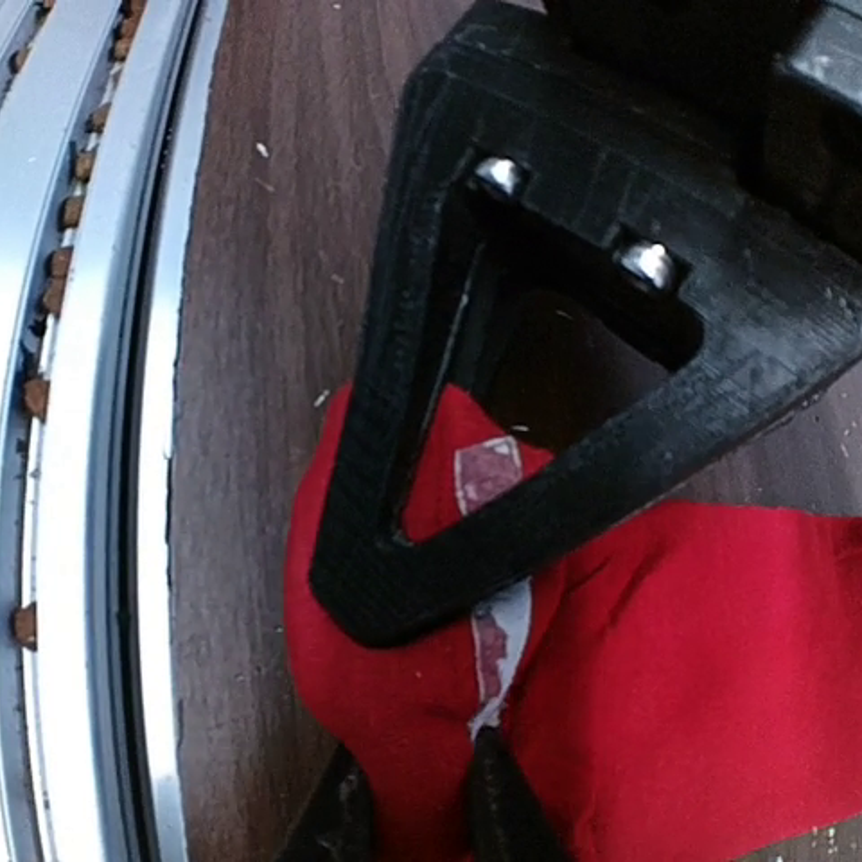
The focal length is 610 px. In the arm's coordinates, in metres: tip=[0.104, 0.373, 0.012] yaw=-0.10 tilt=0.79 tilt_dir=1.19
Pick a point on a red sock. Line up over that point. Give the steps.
Red sock: pixel (735, 683)
Going straight down, the gripper lands at: (420, 754)
Error right in the image ~ 0.072 m
Error up in the image ~ 0.005 m
Image right, in the arm's axes = (cos(yaw), sin(yaw)) = (cos(-0.10), sin(-0.10)) = (0.995, -0.100)
Image up, in the arm's axes = (-sin(yaw), cos(yaw)) = (0.100, 0.995)
Move = error right * image right + error up * image up = 0.072 * (0.995, -0.100) + 0.005 * (0.100, 0.995) = (0.072, -0.002) m
New position = tip + move = (0.104, 0.373) + (0.072, -0.002) = (0.176, 0.371) m
Length of the move = sqrt(0.072**2 + (-0.002)**2) = 0.072 m
Lined up to begin with (within 0.02 m)? 0.072 >= 0.02, so no
